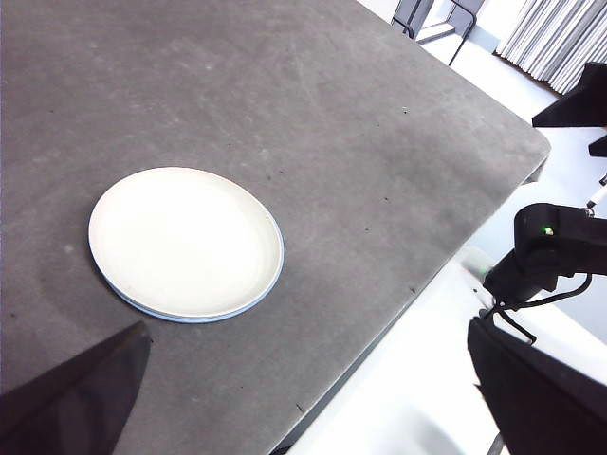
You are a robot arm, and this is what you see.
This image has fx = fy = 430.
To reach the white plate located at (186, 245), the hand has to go left.
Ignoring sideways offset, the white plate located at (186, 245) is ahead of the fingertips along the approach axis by 0.345m.
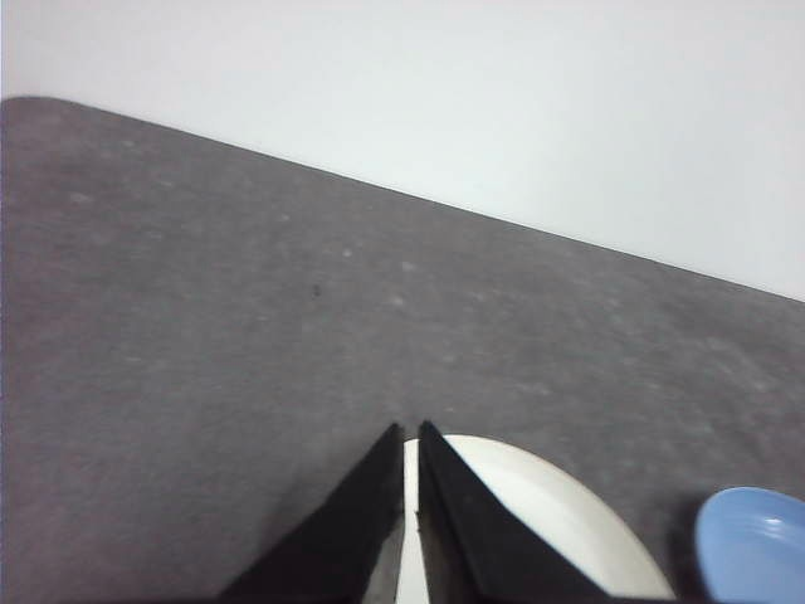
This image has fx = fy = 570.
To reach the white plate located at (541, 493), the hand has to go right.
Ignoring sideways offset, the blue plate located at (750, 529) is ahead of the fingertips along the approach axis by 0.224m.
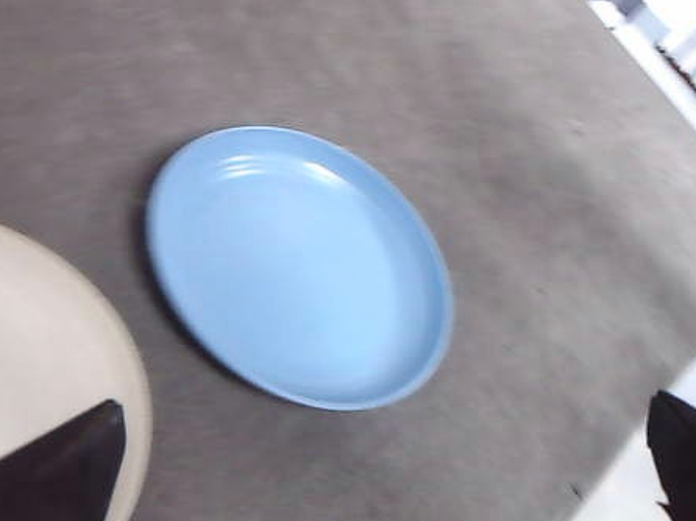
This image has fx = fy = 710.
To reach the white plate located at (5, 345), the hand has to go left.
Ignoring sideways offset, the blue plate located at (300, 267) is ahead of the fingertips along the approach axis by 0.310m.
